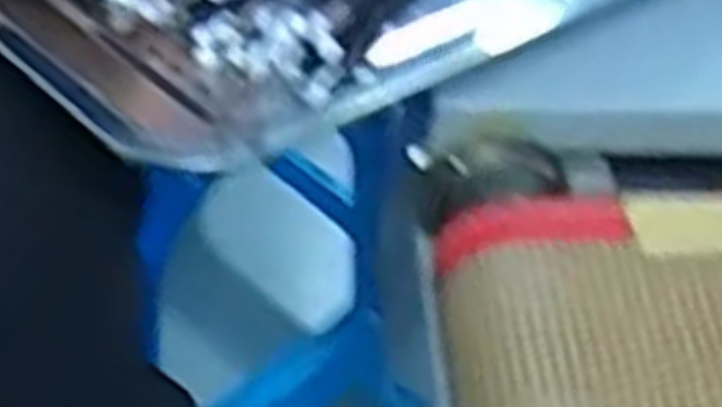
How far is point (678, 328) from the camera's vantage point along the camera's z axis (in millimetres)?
571

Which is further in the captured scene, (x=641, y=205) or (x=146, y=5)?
(x=146, y=5)

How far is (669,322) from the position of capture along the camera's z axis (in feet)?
1.88

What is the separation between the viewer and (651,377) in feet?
1.83

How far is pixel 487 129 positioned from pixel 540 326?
9.1cm

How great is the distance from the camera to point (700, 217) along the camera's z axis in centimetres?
59.8

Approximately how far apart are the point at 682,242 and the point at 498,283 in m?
0.08

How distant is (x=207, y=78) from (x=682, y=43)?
0.20 meters

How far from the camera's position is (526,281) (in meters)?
0.58

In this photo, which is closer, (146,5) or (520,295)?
(520,295)

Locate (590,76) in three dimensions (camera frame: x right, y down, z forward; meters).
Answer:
(0.094, -0.052, 0.620)

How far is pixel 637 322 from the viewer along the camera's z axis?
22.52 inches

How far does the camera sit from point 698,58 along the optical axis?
0.65 meters

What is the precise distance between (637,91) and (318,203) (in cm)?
71.7

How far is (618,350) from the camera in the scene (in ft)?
1.85

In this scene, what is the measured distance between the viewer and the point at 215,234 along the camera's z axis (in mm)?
1379

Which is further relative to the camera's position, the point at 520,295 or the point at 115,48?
the point at 115,48

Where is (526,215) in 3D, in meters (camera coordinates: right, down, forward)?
(0.065, 0.005, 0.595)

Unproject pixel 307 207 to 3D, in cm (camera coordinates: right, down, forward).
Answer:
(-4.7, 0.3, 133.3)

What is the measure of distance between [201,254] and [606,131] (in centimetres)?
79.7

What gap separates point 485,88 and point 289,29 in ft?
0.28
